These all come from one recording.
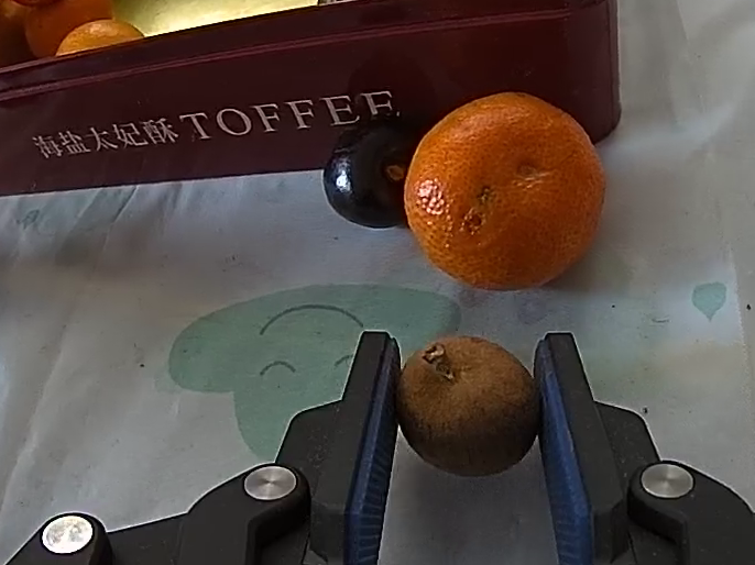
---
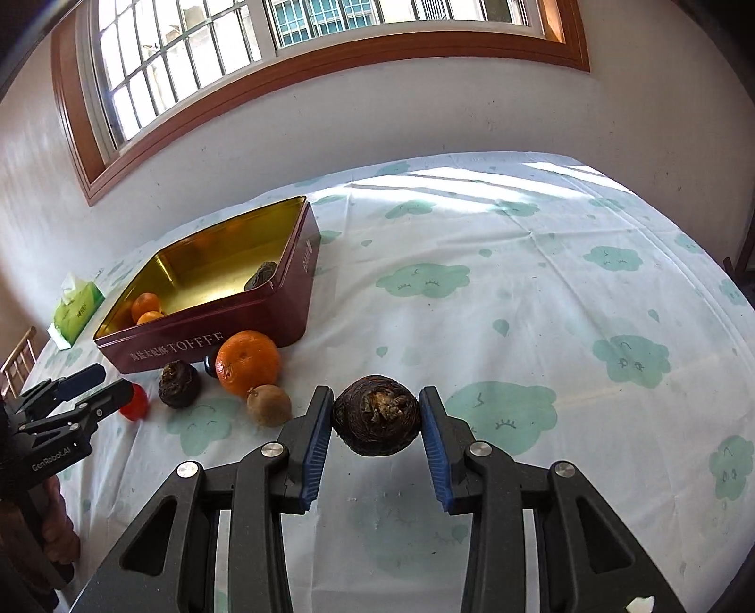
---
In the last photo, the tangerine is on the left.
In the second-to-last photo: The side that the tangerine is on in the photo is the right.
